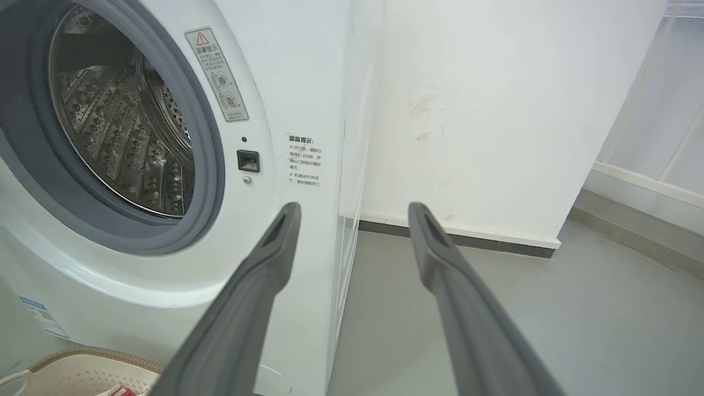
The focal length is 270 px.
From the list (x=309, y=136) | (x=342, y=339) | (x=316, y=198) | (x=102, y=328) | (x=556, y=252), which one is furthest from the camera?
(x=556, y=252)

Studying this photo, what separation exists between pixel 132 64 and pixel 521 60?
0.943 meters

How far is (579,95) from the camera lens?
701 mm

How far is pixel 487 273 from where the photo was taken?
0.843m

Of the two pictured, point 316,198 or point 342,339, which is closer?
point 316,198

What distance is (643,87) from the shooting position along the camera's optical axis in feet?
3.379

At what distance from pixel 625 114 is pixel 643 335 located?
91.7 centimetres

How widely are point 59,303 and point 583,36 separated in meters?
1.259

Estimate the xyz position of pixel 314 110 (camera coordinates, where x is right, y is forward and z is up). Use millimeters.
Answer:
(-30, 226, 70)

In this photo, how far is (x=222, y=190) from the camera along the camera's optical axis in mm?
305

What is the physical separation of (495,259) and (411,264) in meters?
0.300

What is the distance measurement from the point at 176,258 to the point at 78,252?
18.2 cm

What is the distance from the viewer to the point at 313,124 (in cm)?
23.2

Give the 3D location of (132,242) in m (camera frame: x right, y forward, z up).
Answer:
(-0.303, 0.370, -0.067)

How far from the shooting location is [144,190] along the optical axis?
60.0cm

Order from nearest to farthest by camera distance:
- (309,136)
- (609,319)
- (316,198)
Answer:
(309,136)
(316,198)
(609,319)

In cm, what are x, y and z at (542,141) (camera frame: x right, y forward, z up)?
(55.4, 76.6, 15.4)

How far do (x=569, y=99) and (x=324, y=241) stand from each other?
0.809 meters

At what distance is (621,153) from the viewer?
1145mm

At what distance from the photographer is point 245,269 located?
79 millimetres

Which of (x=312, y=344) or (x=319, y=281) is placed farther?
(x=312, y=344)

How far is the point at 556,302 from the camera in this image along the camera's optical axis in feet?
2.466

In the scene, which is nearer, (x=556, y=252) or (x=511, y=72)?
(x=511, y=72)
